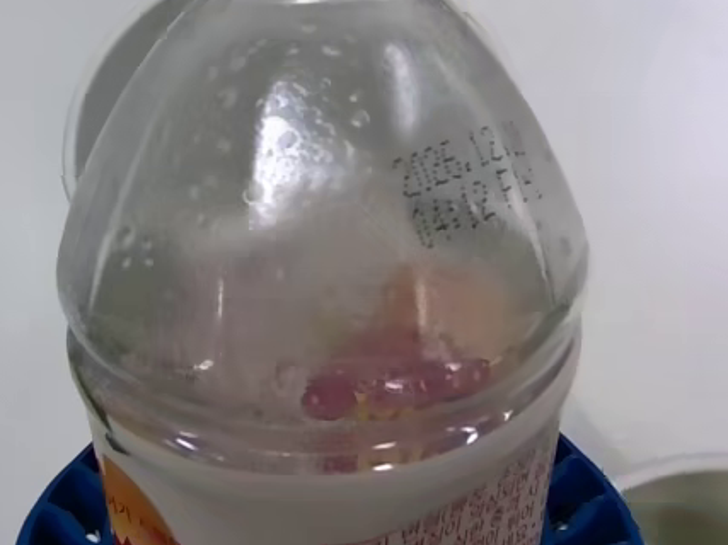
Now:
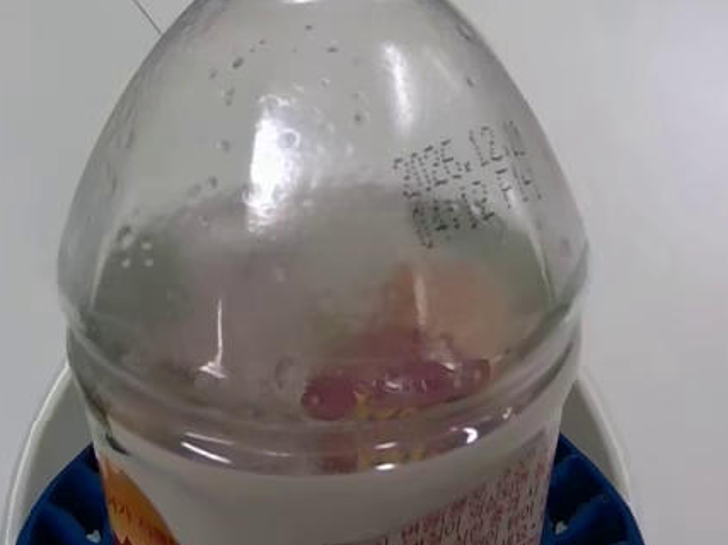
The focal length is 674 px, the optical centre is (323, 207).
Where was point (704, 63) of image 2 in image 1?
out of view
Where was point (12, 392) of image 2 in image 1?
[48, 174]
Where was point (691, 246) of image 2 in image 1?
[635, 87]
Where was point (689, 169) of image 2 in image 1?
[640, 27]
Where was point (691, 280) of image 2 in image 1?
[632, 113]
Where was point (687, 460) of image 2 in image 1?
[613, 250]
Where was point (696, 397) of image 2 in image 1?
[626, 203]
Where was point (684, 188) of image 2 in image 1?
[634, 41]
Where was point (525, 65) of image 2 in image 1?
out of view
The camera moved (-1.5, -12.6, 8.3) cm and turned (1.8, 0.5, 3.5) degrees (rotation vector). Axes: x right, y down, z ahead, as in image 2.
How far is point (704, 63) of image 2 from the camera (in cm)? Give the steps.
Match in image 1: out of view, so can't triangulate
Depth ≈ 53.5 cm
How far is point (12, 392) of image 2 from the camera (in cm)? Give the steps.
Match in image 1: (48, 174)
Lens distortion: small
Without the rotation = (48, 174) rotated by (-1.8, -0.5, -3.5) degrees = (40, 212)
Shift in y = 212 − 392 = -180 px
Pixels from centre = 212 − 207 = 5 px
Depth = (focal length × move down − pixels from centre × move ahead) ÷ shift = (674 × (-12.6) − 5 × 8.3) ÷ (-180) = (-8492.4 − 41.5) ÷ (-180) = -8533.9 ÷ (-180) = 47.4 cm
